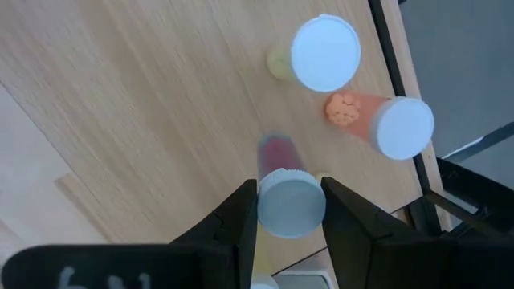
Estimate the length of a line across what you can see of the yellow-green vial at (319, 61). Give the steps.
Real span ≈ 2.6 cm
Edges: (297, 30), (339, 89)
Span in the image = √((339 − 297)² + (89 − 30)²) = 72 px
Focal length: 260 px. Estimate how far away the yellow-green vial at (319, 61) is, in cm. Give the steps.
Depth = focal length × real span / span in the image = 260 × 2.6 / 72 = 9.4 cm
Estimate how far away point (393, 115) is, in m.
0.104
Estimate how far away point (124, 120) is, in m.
0.145
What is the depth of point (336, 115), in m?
0.157
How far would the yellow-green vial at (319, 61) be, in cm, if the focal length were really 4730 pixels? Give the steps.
Depth = focal length × real span / span in the image = 4730 × 2.6 / 72 = 170.8 cm
